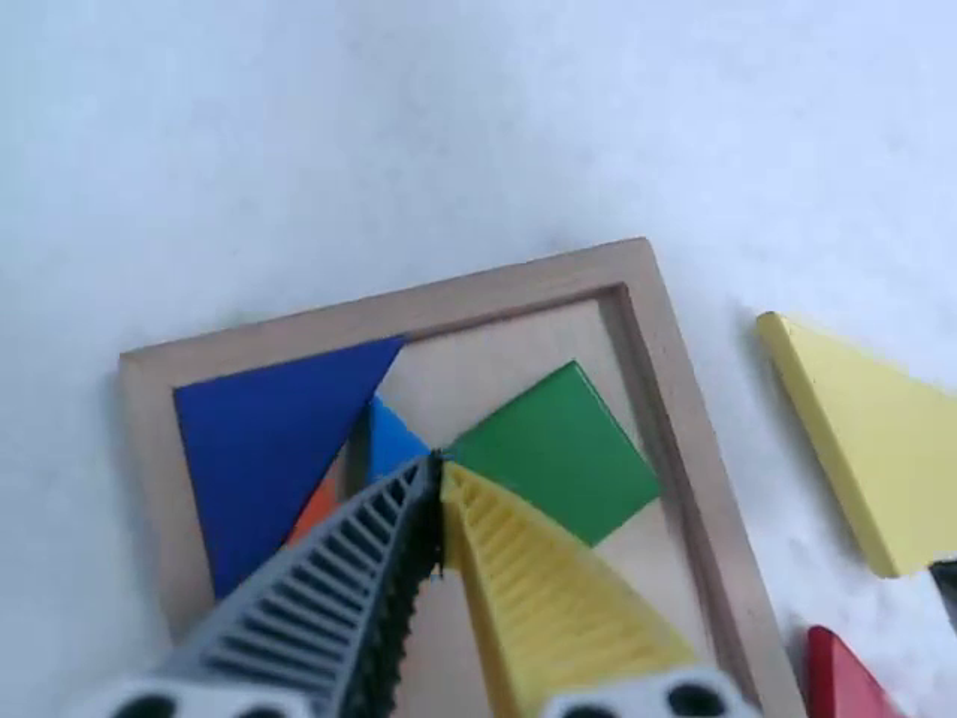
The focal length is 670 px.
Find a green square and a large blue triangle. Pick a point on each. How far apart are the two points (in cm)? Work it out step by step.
Green square: at (557, 449), depth ≈ 14.8 cm
Large blue triangle: at (268, 433), depth ≈ 13.9 cm
Offset across the image ≈ 6.0 cm
Depth offset = 14.8 - 13.9 = 0.9 cm
Total distance = √(offset across the image² + depth offset²) = √(6.0² + 0.9²) = 6.1 cm
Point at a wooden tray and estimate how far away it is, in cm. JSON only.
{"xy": [449, 296], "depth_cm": 15.2}
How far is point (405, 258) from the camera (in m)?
0.161
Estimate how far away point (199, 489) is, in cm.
13.5
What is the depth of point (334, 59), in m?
0.167
